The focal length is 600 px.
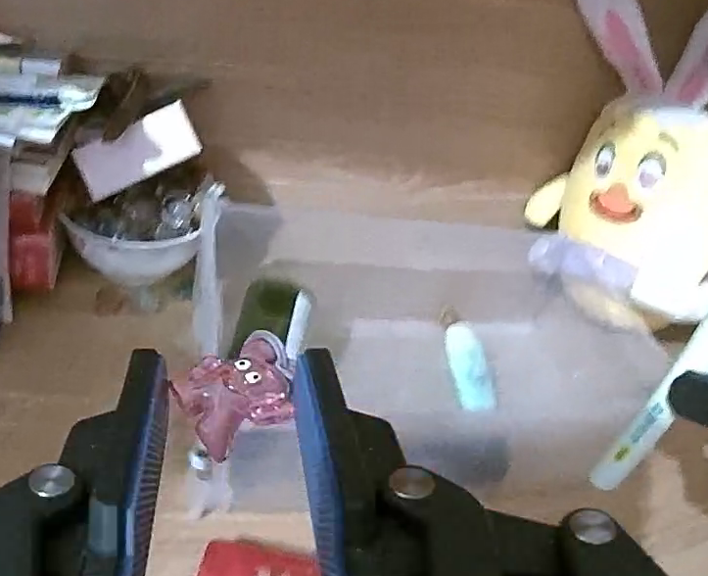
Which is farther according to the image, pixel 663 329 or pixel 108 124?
pixel 663 329

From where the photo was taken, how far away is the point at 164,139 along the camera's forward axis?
1.091ft

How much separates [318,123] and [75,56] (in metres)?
0.182

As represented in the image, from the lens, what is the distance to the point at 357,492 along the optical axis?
0.083 metres

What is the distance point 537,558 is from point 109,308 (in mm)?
331

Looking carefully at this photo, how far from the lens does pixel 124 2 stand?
13.34 inches

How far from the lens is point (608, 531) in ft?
0.240

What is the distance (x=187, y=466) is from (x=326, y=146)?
26.2 centimetres

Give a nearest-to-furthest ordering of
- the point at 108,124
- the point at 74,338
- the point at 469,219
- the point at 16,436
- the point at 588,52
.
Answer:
1. the point at 16,436
2. the point at 108,124
3. the point at 74,338
4. the point at 588,52
5. the point at 469,219

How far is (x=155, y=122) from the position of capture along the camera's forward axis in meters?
0.328

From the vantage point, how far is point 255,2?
0.365 meters

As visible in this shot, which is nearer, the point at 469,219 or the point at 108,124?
the point at 108,124

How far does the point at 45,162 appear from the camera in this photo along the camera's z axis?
0.950 ft

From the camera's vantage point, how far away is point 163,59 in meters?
0.370

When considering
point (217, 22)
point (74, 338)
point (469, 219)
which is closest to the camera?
point (74, 338)

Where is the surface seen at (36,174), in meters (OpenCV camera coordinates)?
(-0.171, -0.060, 0.289)

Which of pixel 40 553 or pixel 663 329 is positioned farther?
pixel 663 329

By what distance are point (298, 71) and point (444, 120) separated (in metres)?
0.125

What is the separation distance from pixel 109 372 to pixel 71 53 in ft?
0.704

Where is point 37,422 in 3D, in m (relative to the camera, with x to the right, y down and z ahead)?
(-0.158, 0.074, 0.274)

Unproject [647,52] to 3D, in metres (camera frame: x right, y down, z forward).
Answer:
(0.245, -0.176, 0.417)

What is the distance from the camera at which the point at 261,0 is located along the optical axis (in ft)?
1.198

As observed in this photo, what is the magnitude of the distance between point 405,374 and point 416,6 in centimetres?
25.4
